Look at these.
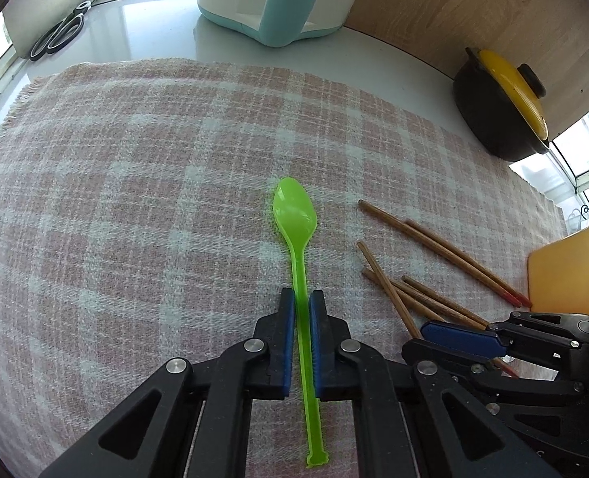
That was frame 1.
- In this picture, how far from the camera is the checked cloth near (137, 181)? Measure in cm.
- Roughly 11.5cm from the viewpoint.
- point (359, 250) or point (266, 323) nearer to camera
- Point (266, 323) is the nearer one.
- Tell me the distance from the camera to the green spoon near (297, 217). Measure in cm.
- It's 12.7cm away.
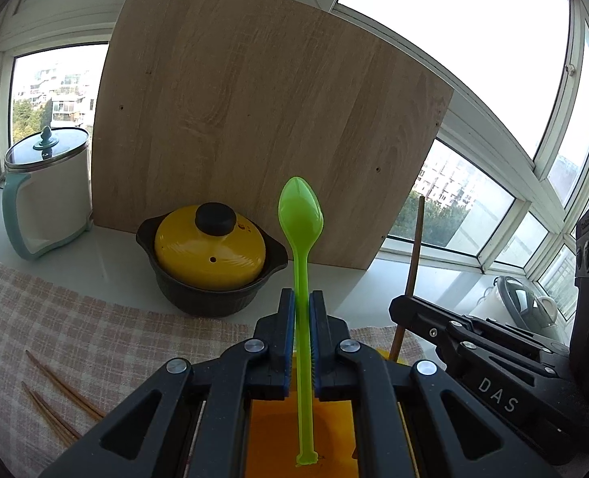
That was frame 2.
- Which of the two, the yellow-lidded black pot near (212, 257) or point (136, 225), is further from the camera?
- I'd go with point (136, 225).
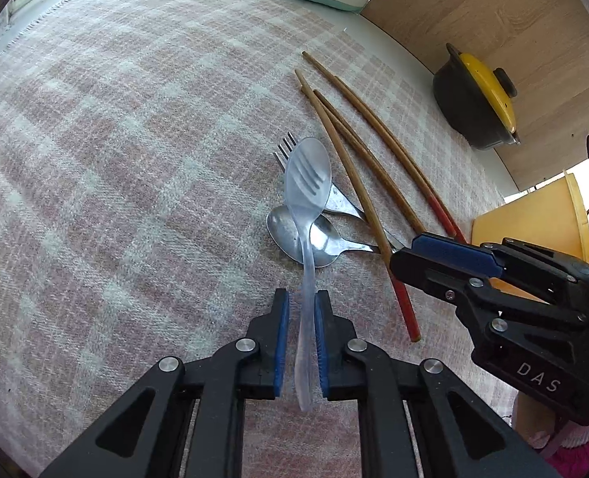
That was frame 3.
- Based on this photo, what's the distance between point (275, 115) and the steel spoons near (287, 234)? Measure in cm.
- It comes to 8.3cm.
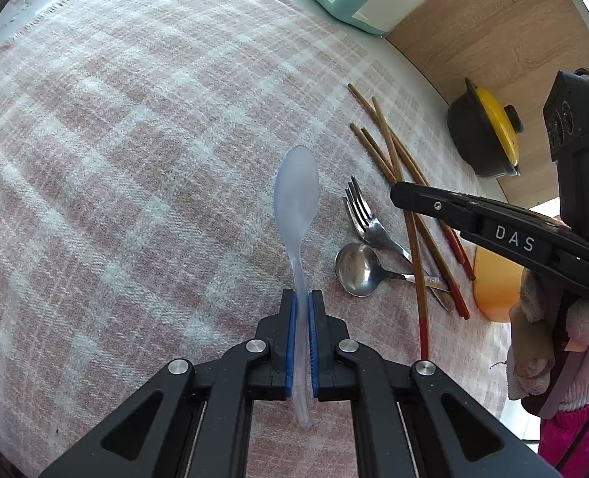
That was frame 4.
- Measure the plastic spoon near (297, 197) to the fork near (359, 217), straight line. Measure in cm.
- About 5.5cm apart.
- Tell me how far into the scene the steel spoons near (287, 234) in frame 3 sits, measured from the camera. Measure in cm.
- Roughly 13.5cm.
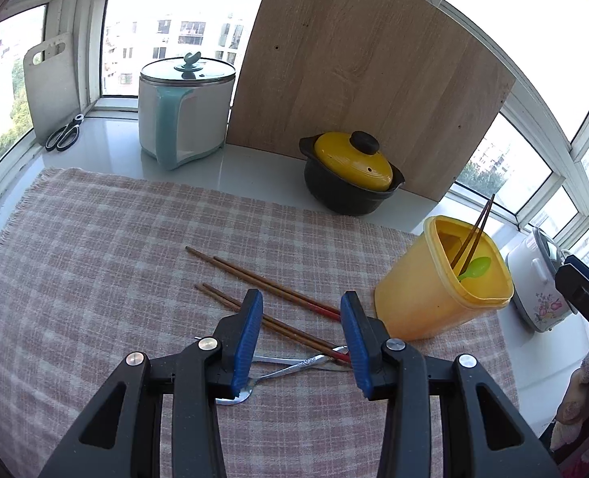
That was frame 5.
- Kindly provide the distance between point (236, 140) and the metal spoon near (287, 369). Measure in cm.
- About 41.1cm.
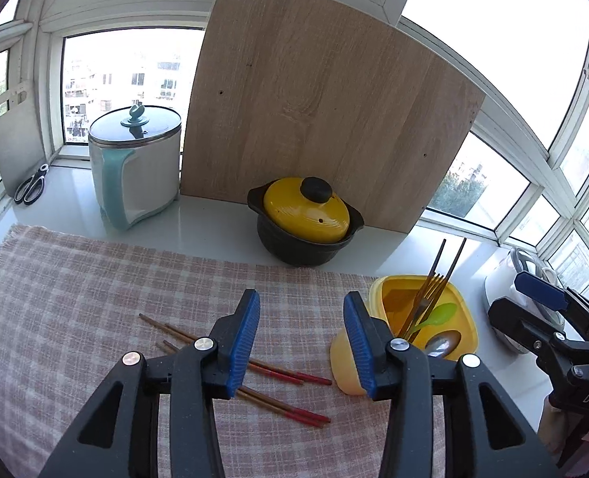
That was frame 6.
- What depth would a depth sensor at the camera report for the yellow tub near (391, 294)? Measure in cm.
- Around 27.5cm.
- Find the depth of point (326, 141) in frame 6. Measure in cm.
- Somewhere near 41.7cm.
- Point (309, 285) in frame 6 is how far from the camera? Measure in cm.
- Point (309, 285) in frame 6 sits about 38.9cm away.
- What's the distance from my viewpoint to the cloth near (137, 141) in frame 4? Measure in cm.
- It's roughly 10.9cm from the lens.
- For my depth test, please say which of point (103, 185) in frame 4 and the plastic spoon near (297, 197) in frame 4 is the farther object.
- It would be the plastic spoon near (297, 197) in frame 4.
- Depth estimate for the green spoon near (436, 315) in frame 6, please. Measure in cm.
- Depth: 27.2cm.
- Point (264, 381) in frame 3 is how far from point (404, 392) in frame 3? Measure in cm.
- About 4.4cm apart.
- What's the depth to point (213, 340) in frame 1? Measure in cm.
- Maybe 10.6cm.
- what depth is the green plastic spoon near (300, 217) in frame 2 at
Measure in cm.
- It's about 13.0cm away.
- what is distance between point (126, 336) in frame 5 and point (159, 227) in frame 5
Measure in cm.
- 15.0cm or so.
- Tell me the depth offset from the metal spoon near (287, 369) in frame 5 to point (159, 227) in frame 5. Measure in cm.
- My estimate is 6.1cm.
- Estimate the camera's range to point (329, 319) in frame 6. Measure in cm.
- Maybe 35.3cm.
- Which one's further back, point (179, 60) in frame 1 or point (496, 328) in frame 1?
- Point (179, 60) in frame 1 lies farther out.
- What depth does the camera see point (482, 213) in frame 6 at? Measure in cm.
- It's 74.4cm away.
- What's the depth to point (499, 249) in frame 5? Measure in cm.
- It's about 56.1cm away.
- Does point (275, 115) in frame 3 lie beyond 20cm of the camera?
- no
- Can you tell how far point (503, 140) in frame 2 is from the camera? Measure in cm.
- Approximately 40.7cm.
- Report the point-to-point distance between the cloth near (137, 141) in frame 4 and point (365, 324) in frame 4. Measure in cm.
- Approximately 17.9cm.
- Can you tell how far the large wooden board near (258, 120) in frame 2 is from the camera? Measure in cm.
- About 31.3cm from the camera.
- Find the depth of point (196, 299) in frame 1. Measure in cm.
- The camera is 10.9cm from point (196, 299) in frame 1.
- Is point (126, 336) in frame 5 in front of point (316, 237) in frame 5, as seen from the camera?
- yes
